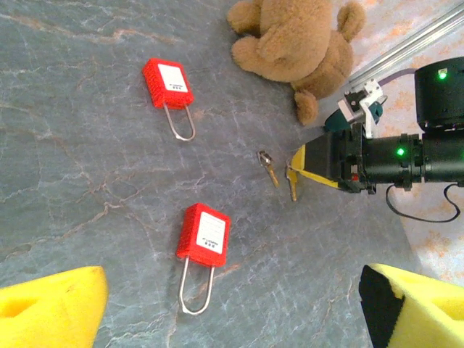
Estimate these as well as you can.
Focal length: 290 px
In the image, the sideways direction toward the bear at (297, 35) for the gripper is right.
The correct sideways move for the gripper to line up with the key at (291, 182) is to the right.
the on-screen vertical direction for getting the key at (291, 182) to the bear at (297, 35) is up
